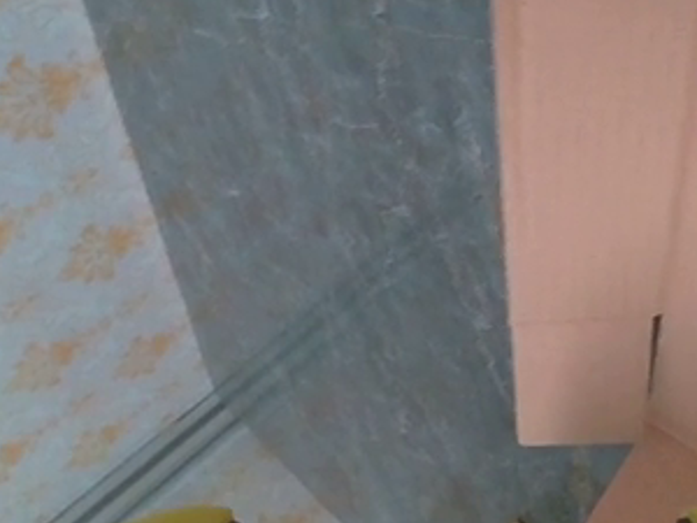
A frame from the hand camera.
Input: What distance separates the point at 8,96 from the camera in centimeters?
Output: around 45.9 cm
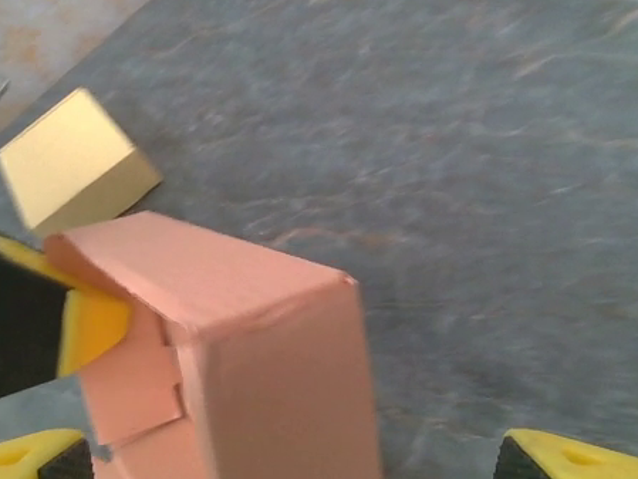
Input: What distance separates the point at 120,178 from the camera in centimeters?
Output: around 43.1 cm
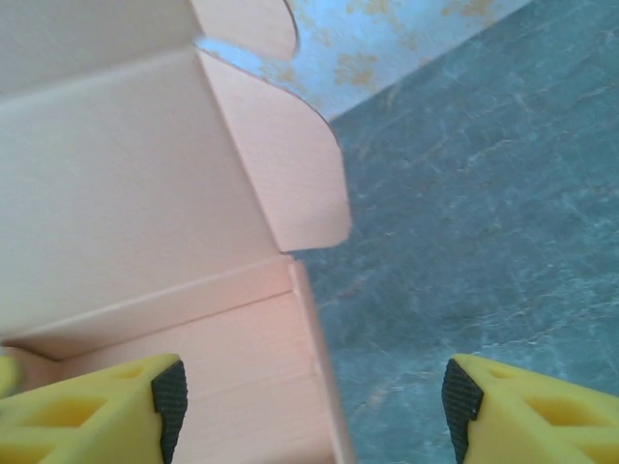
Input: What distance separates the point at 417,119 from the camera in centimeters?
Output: around 39.0 cm
